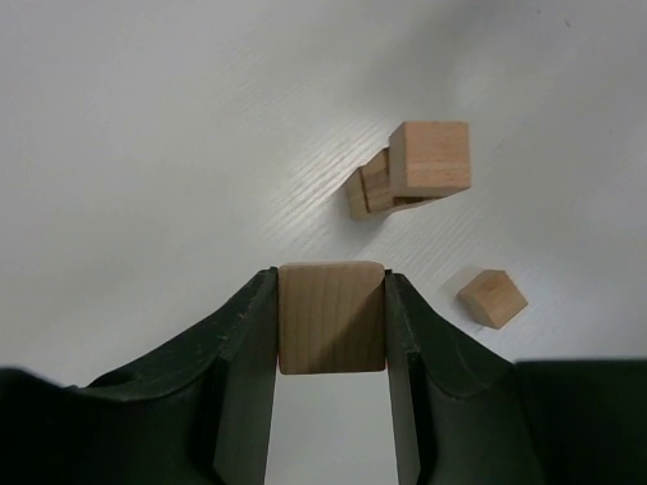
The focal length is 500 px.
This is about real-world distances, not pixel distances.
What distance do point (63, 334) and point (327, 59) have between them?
25.8 centimetres

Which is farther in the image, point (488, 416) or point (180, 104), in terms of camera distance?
point (180, 104)

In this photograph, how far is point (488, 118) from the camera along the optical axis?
37.0 cm

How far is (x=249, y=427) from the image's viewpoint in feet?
0.346

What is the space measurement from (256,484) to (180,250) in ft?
0.823

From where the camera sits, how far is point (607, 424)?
31 mm

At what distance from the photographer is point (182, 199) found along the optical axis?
347 millimetres

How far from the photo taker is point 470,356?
0.082 m

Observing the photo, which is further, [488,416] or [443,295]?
[443,295]

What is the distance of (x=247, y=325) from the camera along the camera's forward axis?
102 millimetres

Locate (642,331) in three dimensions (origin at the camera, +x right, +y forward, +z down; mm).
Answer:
(248, 377, 70)

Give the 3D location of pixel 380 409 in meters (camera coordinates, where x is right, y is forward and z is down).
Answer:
(0.040, 0.355, 0.117)

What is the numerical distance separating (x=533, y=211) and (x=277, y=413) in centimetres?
23.7

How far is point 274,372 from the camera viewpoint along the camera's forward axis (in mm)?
133

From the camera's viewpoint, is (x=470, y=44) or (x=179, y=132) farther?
(x=470, y=44)

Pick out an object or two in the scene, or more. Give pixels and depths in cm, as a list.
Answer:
- tan wood block [331, 317]: 14.0 cm

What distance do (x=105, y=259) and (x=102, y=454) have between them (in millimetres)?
312

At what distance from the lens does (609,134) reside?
1.245 feet
